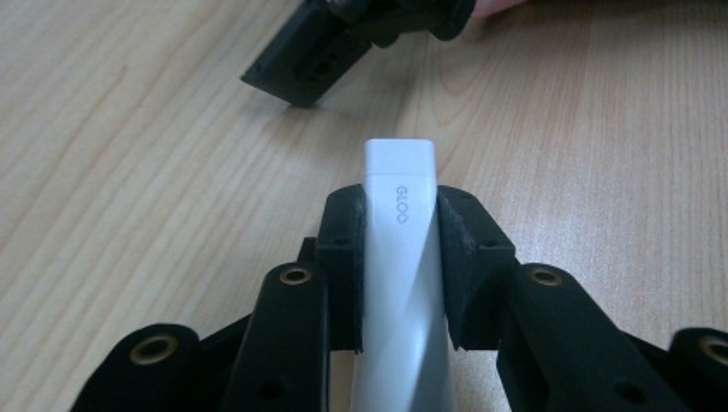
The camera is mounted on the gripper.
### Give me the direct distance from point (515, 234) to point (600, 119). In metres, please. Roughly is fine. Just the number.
0.06

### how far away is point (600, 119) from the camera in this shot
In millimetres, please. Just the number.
134

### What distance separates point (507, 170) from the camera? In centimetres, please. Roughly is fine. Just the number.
13

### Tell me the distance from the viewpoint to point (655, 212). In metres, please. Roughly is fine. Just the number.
0.12

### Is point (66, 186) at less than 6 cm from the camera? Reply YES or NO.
NO

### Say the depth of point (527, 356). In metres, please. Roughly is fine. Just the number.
0.06

